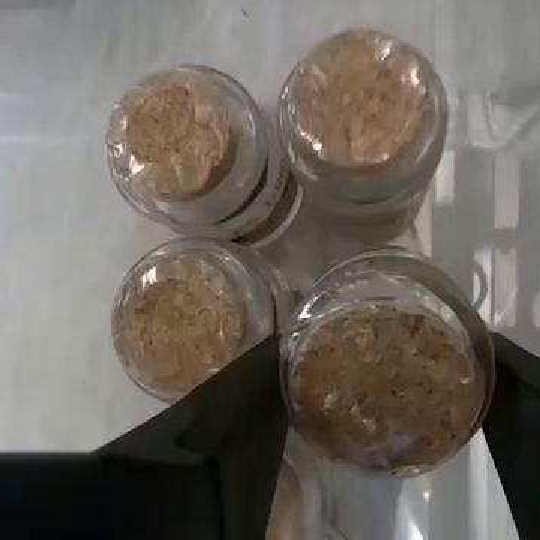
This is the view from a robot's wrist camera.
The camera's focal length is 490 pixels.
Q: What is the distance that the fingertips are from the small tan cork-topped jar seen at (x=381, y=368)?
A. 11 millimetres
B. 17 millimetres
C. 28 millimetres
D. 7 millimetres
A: C
